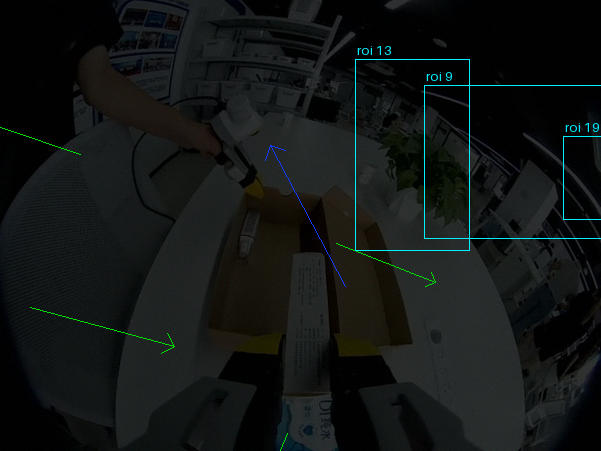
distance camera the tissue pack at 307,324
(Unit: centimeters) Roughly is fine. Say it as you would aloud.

twelve centimetres

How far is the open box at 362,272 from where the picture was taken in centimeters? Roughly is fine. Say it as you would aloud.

thirty-five centimetres

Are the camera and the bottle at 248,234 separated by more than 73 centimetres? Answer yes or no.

no

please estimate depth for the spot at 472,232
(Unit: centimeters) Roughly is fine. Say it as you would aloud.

two hundred sixty-six centimetres

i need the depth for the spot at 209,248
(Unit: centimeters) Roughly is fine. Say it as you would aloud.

thirty-five centimetres

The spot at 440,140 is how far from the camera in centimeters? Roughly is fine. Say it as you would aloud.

four hundred forty-one centimetres

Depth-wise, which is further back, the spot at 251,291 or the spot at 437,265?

the spot at 437,265

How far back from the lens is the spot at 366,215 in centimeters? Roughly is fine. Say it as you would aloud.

forty-five centimetres

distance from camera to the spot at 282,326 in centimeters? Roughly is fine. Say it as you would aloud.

twenty-nine centimetres

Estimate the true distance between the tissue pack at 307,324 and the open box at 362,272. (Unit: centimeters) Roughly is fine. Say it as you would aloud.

twenty-five centimetres

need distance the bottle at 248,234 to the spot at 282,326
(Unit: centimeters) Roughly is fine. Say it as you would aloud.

eighteen centimetres

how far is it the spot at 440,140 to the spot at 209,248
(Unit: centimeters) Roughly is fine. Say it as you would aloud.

six hundred sixty-three centimetres

